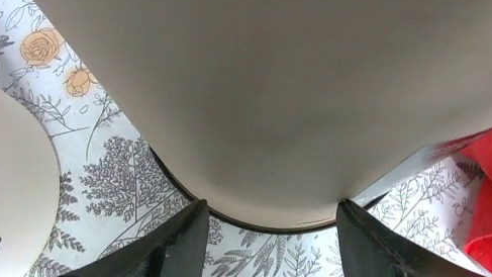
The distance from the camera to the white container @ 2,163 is 19.5 centimeters.
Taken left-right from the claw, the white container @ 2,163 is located 13.5 centimeters to the left.
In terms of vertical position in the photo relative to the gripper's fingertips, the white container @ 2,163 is further up.
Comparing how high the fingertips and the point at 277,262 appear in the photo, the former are higher.
